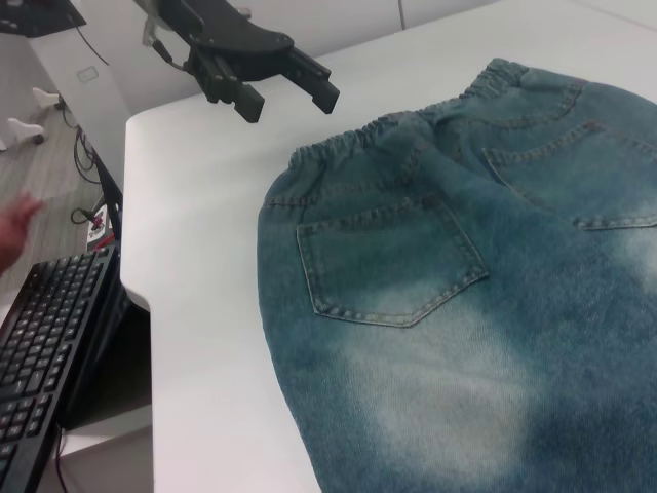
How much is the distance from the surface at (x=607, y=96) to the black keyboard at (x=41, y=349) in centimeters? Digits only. 70.3
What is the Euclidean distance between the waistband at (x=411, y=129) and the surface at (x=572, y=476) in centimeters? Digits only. 35.0
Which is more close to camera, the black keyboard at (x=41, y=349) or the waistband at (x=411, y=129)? waistband
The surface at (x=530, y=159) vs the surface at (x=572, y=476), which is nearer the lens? surface at (x=572, y=476)
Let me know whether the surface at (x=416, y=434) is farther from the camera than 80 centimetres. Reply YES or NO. NO
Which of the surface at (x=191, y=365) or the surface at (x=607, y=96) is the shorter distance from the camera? surface at (x=191, y=365)
